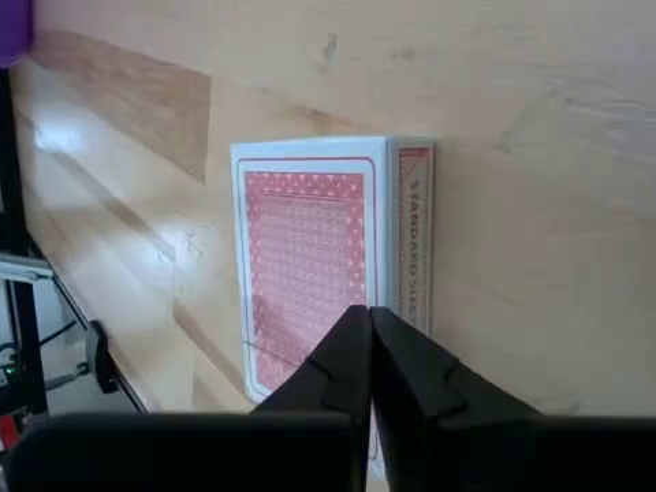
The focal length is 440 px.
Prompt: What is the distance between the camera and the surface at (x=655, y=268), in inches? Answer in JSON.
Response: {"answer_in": 3.2}

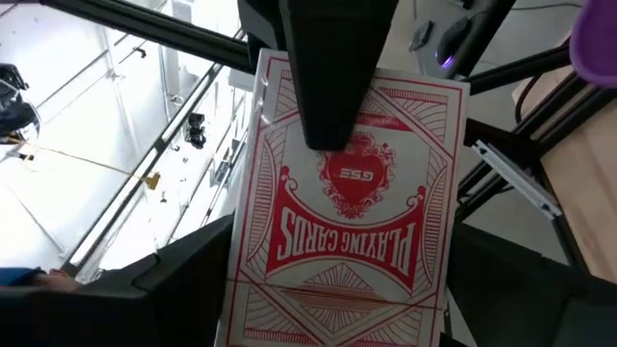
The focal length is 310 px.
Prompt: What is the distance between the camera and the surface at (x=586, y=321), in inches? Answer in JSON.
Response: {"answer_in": 2.1}

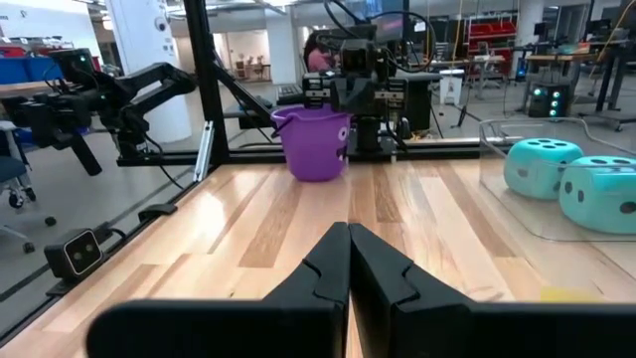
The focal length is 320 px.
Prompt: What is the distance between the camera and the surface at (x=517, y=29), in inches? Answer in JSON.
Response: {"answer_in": 195.7}

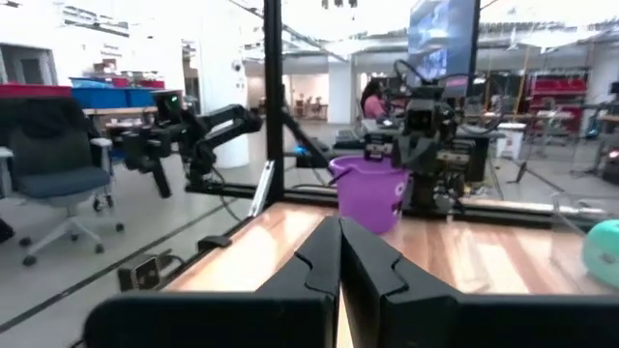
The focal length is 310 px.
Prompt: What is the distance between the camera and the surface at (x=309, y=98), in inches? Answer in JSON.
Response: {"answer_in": 216.1}

